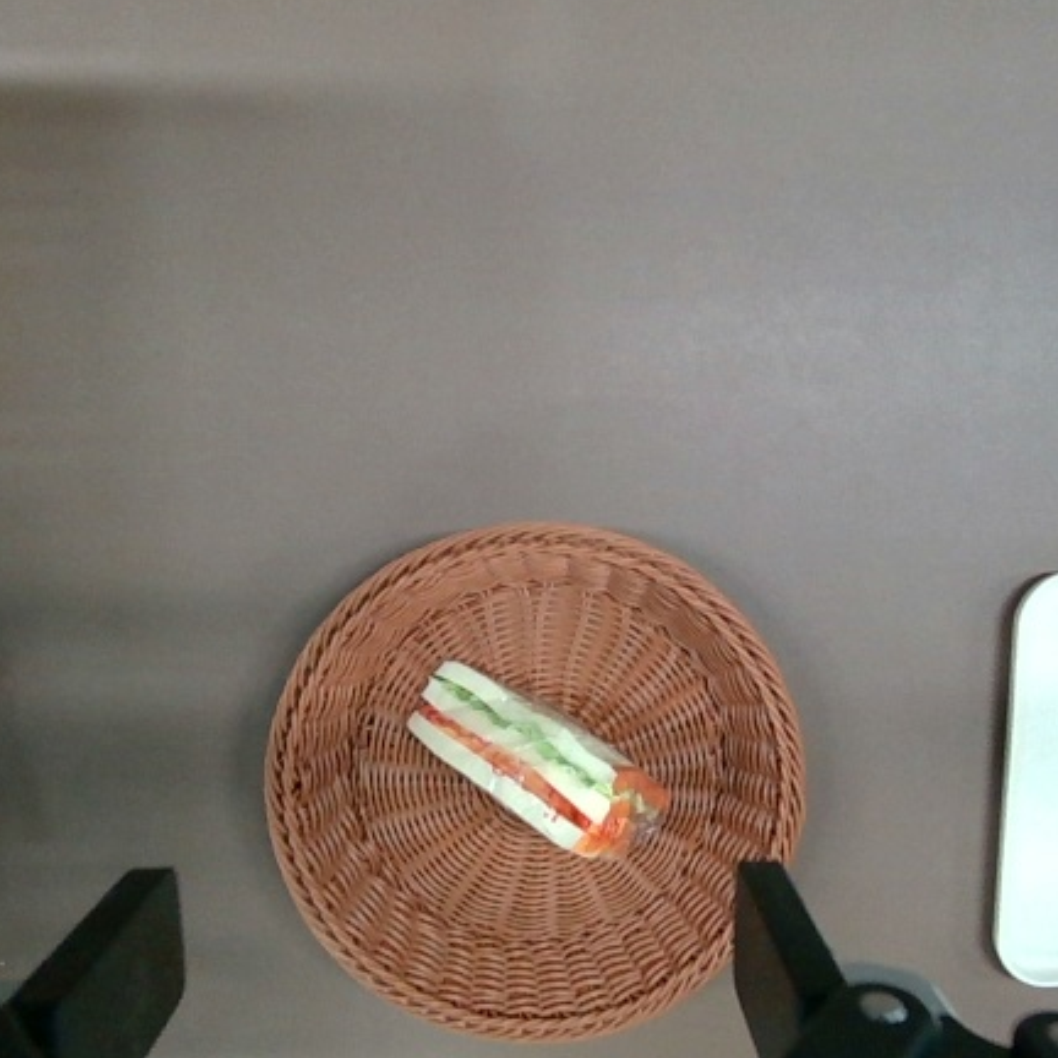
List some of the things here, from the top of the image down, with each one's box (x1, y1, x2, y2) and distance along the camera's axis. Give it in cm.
- brown wicker basket: [267, 524, 803, 1041], 56.2 cm
- wrapped sandwich: [409, 661, 669, 857], 44.6 cm

